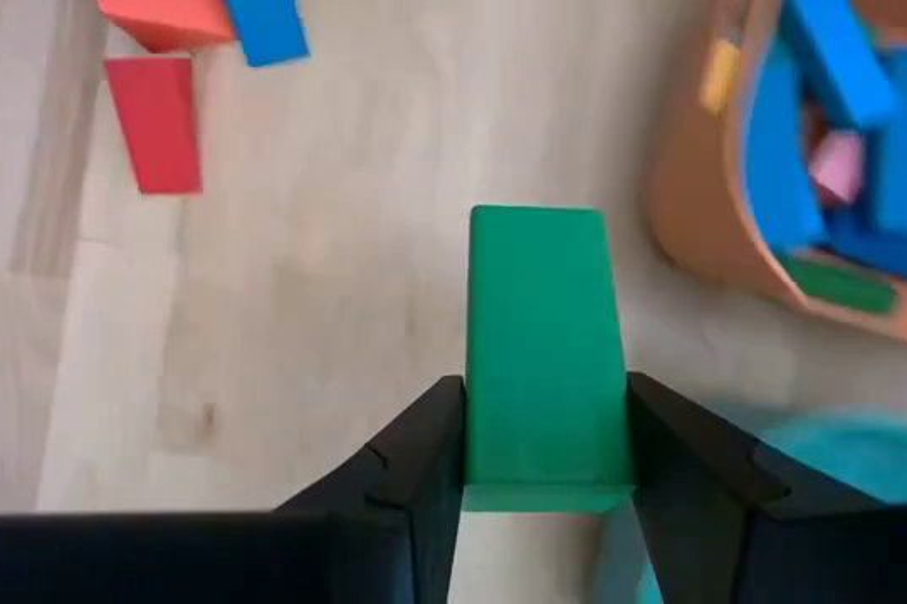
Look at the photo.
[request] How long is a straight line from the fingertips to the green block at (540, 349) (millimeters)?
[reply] My estimate: 12 millimeters.
